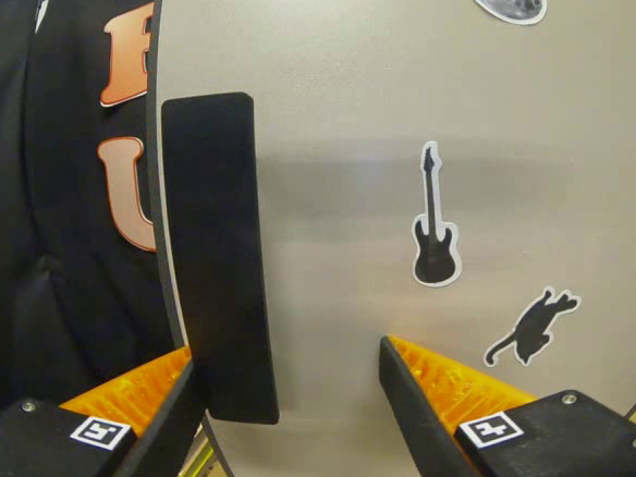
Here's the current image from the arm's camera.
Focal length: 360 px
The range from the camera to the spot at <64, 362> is eighty-one centimetres.
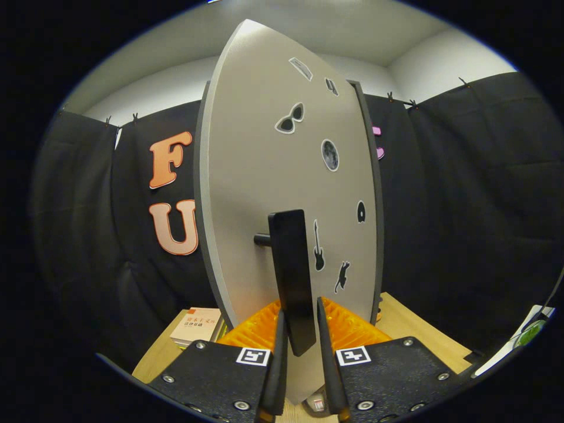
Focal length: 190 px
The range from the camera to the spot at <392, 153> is eighty-four centimetres.
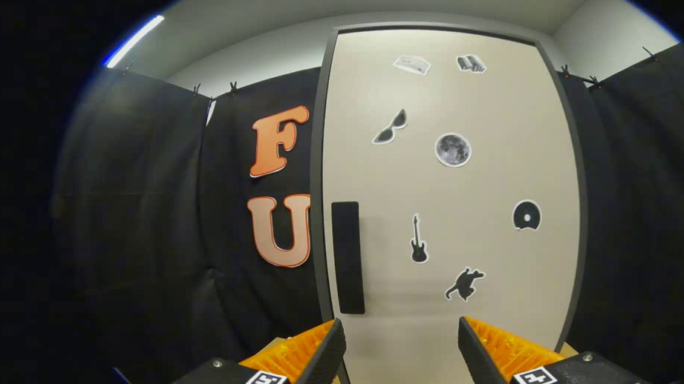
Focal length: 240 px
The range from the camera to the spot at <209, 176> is one hundred seven centimetres.
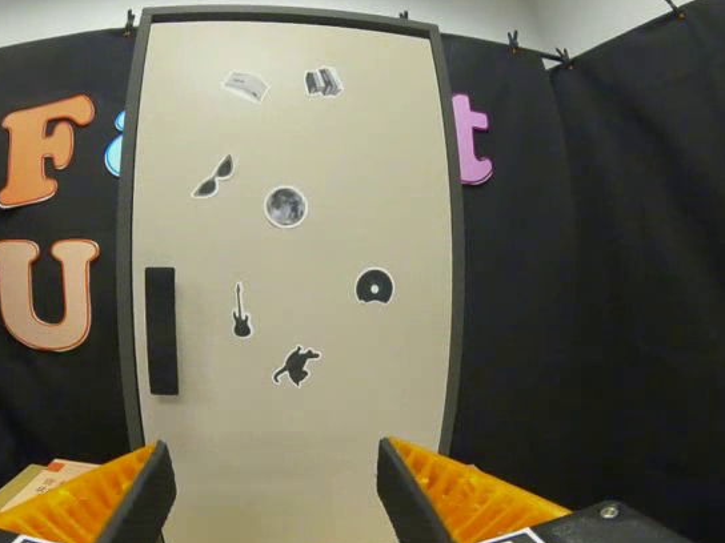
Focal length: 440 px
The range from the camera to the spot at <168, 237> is thirty-six centimetres.
